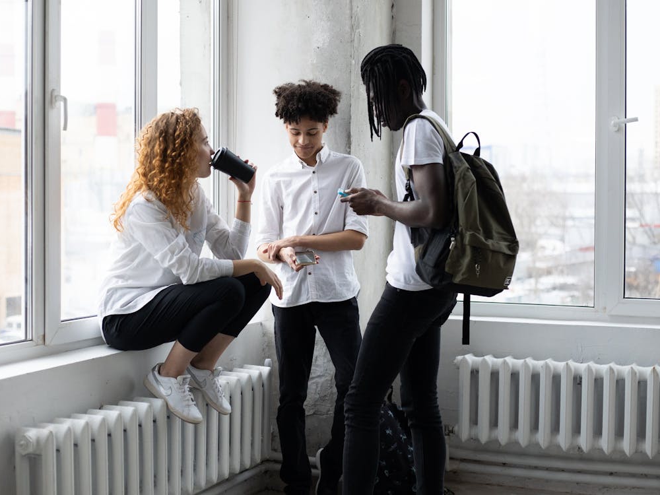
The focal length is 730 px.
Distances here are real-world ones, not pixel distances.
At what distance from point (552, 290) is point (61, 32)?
6.69 ft

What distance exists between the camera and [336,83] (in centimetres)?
266

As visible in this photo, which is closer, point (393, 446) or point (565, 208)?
point (393, 446)

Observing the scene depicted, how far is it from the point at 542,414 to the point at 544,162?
991 mm

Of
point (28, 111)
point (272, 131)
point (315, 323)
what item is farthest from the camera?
point (272, 131)

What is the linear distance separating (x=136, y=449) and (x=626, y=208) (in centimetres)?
200

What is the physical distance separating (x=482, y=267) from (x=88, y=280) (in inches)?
48.4

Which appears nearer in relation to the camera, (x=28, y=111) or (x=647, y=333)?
(x=28, y=111)

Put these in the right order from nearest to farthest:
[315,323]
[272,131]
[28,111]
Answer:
[28,111]
[315,323]
[272,131]

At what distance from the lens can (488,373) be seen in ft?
9.01

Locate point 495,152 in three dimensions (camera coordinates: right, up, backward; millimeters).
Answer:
(682, 392, -3005)

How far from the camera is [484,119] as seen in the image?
3015mm

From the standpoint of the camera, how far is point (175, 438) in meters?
2.15

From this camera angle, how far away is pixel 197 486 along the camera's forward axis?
2302 mm

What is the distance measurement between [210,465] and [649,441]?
1534mm

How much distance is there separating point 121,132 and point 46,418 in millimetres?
953

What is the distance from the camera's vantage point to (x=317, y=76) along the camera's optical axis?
2685 millimetres

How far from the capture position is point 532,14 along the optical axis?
2944 mm

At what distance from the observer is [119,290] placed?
6.92ft

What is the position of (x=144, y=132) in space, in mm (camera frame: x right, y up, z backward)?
(-557, 344, -2191)

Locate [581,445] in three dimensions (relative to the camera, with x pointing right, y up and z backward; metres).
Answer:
(0.92, -0.72, -2.66)

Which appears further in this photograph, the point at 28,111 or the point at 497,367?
the point at 497,367

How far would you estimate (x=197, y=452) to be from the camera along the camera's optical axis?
2263mm
